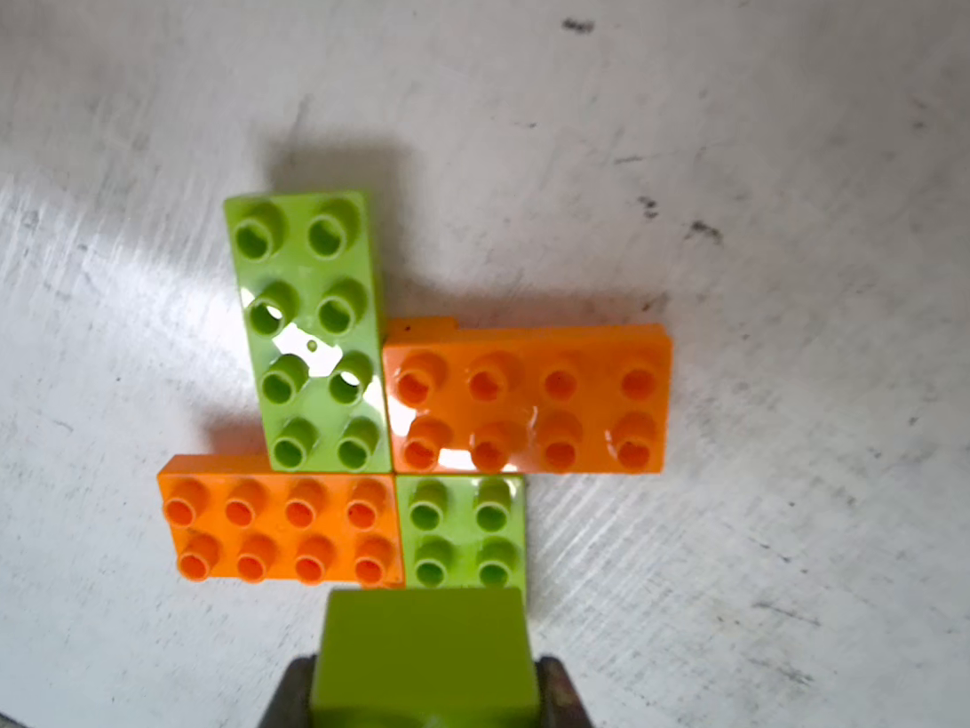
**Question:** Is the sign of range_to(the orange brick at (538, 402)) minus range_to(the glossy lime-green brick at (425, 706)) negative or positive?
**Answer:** positive

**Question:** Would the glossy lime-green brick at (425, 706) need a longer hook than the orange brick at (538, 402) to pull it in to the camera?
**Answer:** no

